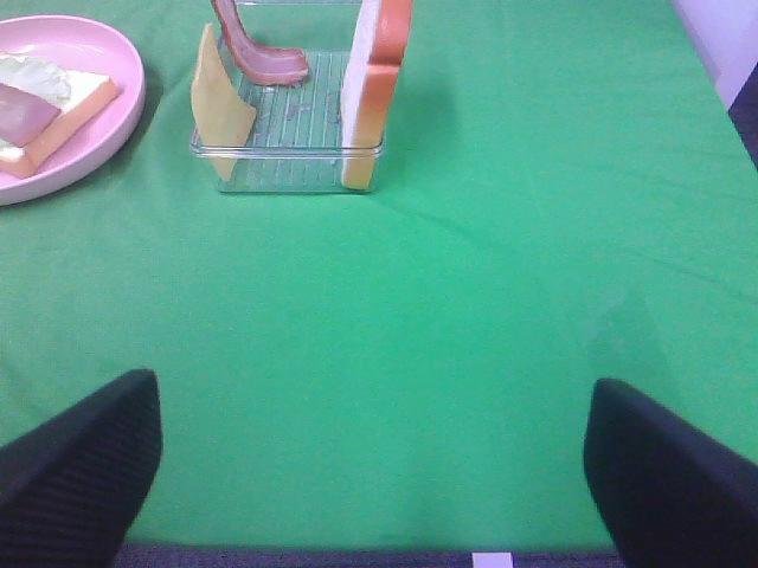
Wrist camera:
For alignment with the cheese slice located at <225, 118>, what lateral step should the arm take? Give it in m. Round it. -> left 0.11
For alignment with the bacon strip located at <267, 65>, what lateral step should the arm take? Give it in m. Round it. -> left 0.09
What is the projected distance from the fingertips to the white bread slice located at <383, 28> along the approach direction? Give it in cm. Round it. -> 27
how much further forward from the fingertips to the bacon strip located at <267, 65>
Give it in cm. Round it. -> 44
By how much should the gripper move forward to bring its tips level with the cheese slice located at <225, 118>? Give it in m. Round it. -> 0.35
